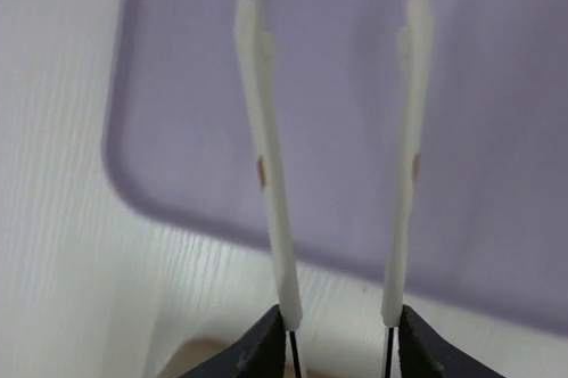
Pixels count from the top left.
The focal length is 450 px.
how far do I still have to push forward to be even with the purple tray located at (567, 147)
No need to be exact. Still 11 cm.
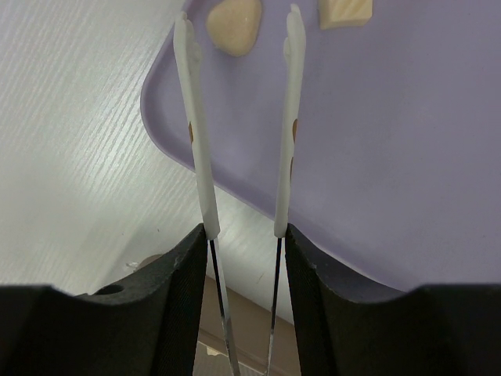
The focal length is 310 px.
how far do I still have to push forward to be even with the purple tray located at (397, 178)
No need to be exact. Still 6 cm.
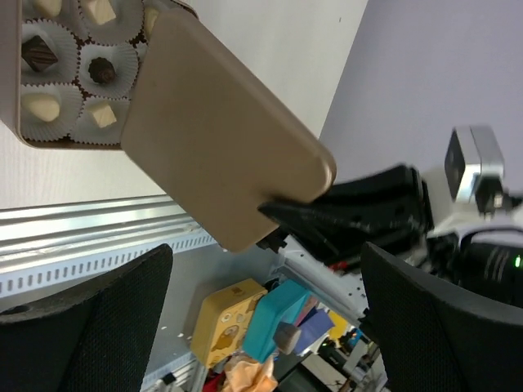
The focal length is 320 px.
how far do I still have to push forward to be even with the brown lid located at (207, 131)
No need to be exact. Still 14 cm.
